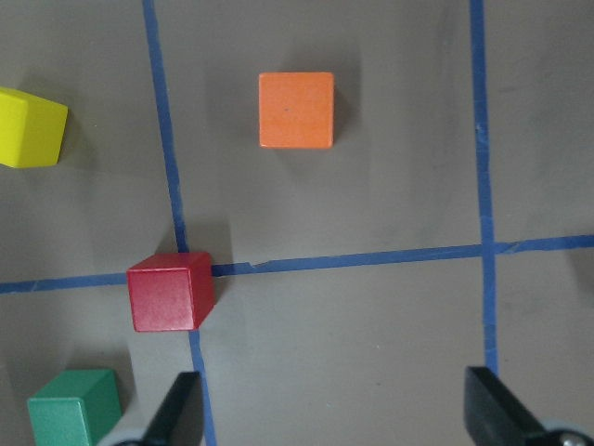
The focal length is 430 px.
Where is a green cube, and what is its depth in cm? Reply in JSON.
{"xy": [72, 413], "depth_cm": 33.7}
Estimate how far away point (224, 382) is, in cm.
37.6
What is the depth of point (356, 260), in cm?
34.8
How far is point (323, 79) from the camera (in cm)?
28.0
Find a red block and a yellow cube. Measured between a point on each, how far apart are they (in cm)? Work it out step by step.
Red block: at (170, 285), depth ~ 31.2 cm
Yellow cube: at (32, 120), depth ~ 30.7 cm
Gap across the image ~ 15.4 cm
Depth gap = 31.2 - 30.7 = 0.5 cm
Total distance = sqrt(gap across the image**2 + depth gap**2) = sqrt(15.4**2 + 0.5**2) = 15.4 cm
